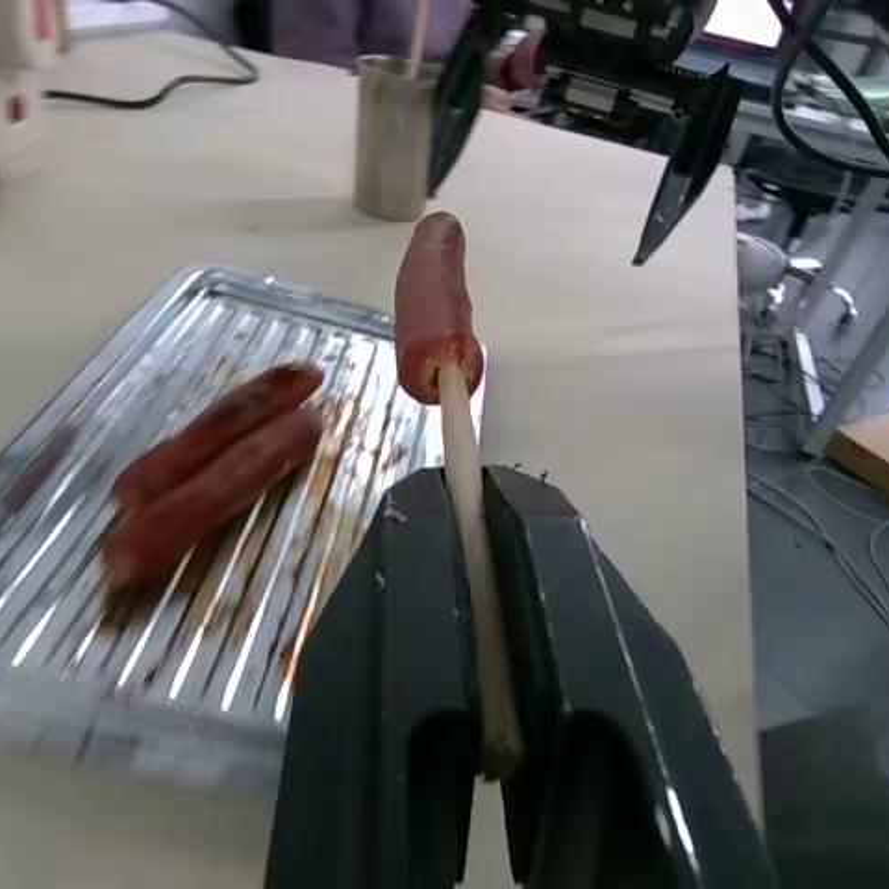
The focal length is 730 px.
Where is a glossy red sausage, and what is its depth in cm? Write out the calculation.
Pixel: (434, 306)
Edges: (394, 311), (472, 305)
Size in the image = √((472 − 394)² + (311 − 305)²) = 78 px
True size ≈ 1.5 cm
Depth = focal length × true size ÷ size in the image = 730 × 1.5 ÷ 78 = 14.0 cm
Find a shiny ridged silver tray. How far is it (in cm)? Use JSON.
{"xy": [43, 613], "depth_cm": 17.8}
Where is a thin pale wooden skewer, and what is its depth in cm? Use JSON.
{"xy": [465, 486], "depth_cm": 9.2}
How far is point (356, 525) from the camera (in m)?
0.225
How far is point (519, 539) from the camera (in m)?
0.073
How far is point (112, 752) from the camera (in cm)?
14.9
